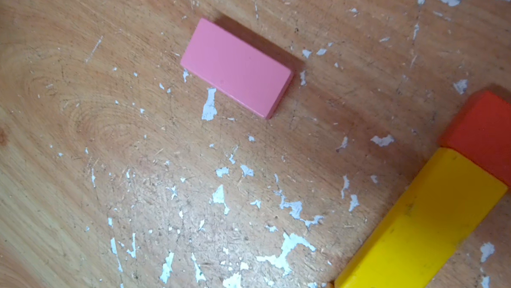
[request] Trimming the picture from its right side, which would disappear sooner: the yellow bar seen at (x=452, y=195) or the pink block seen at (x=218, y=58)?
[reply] The yellow bar.
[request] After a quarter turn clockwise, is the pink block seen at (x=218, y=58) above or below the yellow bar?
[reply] Above.
